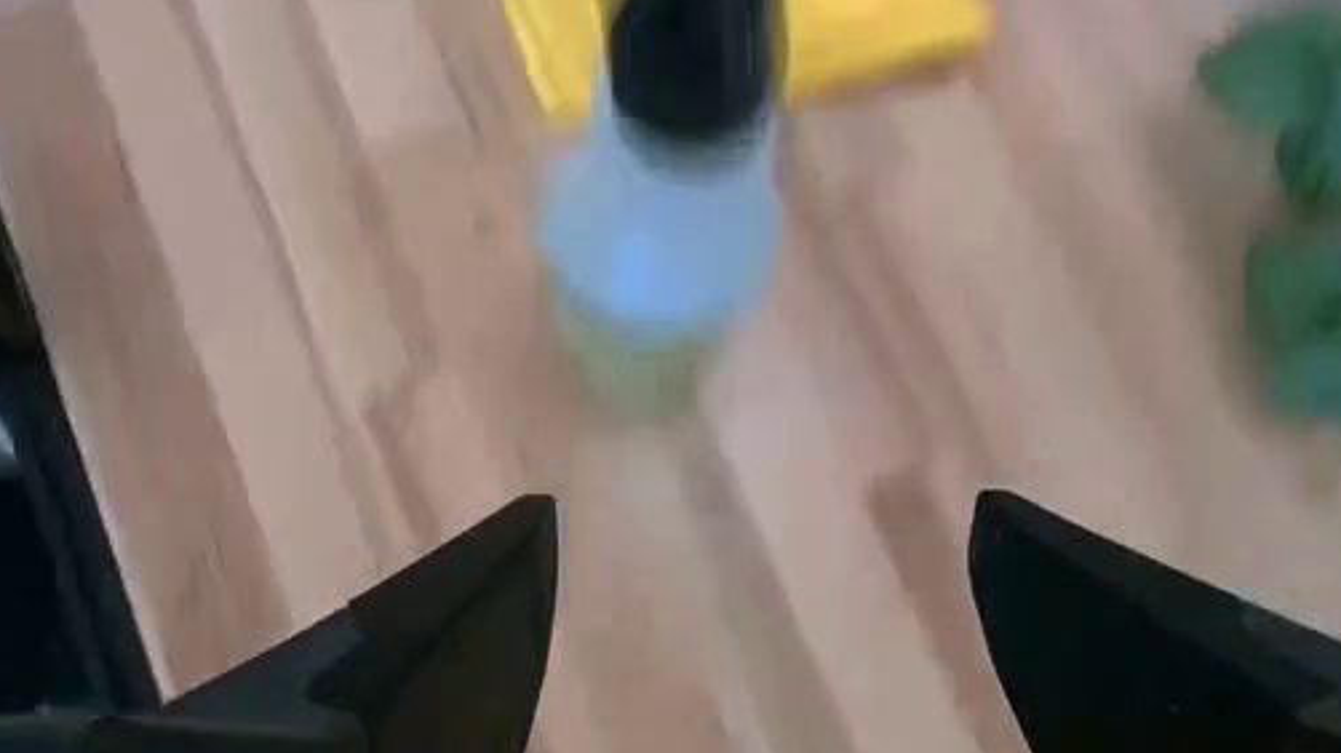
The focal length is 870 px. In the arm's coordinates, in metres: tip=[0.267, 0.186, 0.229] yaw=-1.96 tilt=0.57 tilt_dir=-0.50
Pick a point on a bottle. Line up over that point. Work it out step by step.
Bottle: pixel (655, 222)
Going straight down, the gripper lands at: (679, 556)
Error right in the image ~ -0.013 m
Error up in the image ~ 0.085 m
Image right, in the arm's axes = (cos(yaw), sin(yaw)) = (cos(-1.96), sin(-1.96)) = (-0.379, -0.925)
Image up, in the arm's axes = (-sin(yaw), cos(yaw)) = (0.925, -0.379)
Move = error right * image right + error up * image up = -0.013 * (-0.379, -0.925) + 0.085 * (0.925, -0.379) = (0.084, -0.020) m
New position = tip + move = (0.267, 0.186) + (0.084, -0.020) = (0.351, 0.166) m
Length of the move = sqrt(0.084**2 + (-0.020)**2) = 0.086 m
Already lined up (within 0.02 m)? 0.086 >= 0.02, so no
